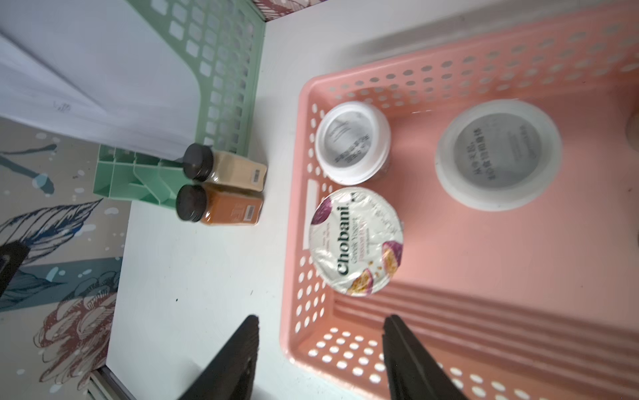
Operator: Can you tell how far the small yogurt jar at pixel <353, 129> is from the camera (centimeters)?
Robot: The distance from the camera to the small yogurt jar at pixel <353, 129> is 20.3 centimeters.
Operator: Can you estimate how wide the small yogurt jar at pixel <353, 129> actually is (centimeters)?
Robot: The small yogurt jar at pixel <353, 129> measures 6.7 centimeters across.
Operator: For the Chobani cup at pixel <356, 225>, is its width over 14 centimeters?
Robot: No.
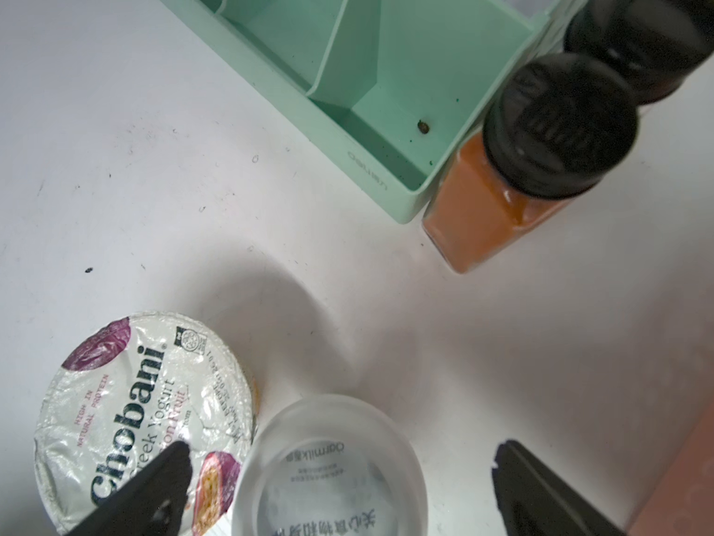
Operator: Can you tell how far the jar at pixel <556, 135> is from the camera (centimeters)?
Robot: The distance from the camera to the jar at pixel <556, 135> is 9.8 centimeters.
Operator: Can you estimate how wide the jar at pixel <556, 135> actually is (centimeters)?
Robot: The jar at pixel <556, 135> measures 4.1 centimeters across.
